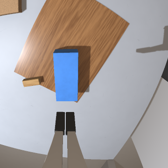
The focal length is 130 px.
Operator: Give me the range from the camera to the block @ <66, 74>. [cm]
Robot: 31.3
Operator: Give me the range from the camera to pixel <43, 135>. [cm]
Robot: 47.0
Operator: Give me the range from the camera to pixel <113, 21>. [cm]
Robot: 30.9
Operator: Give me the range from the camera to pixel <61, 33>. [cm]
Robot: 31.2
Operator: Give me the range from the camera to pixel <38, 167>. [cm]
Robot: 170.9
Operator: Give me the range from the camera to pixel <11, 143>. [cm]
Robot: 49.0
